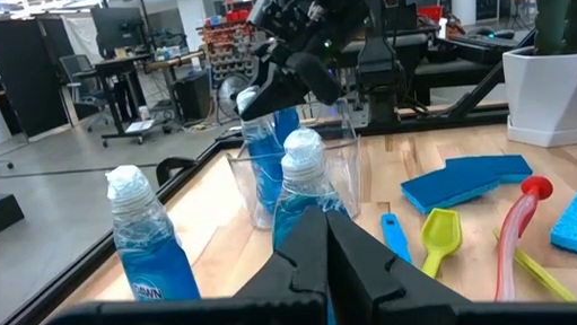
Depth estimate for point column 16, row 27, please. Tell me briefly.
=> The distance between the lens and point column 16, row 27 is 413.2cm.
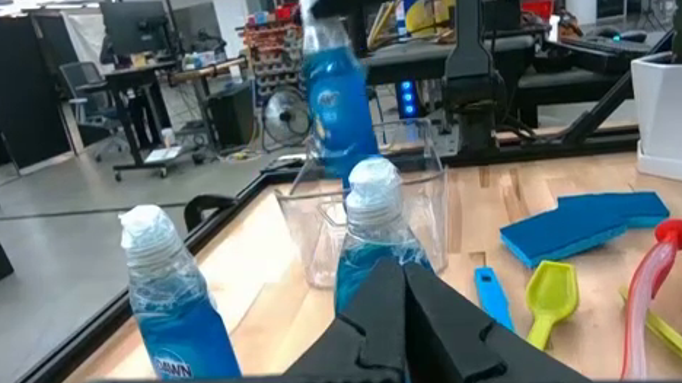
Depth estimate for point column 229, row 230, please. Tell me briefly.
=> The distance between the lens and point column 229, row 230 is 63.0cm.
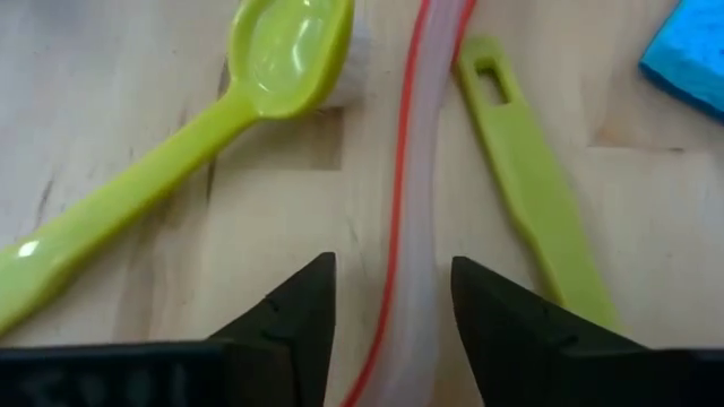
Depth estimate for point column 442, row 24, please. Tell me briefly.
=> The distance between the lens and point column 442, row 24 is 13.7cm.
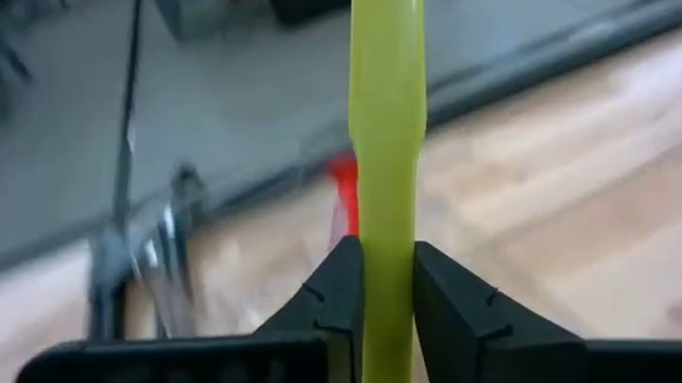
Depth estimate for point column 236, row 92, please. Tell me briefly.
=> The distance between the lens and point column 236, row 92 is 205.8cm.
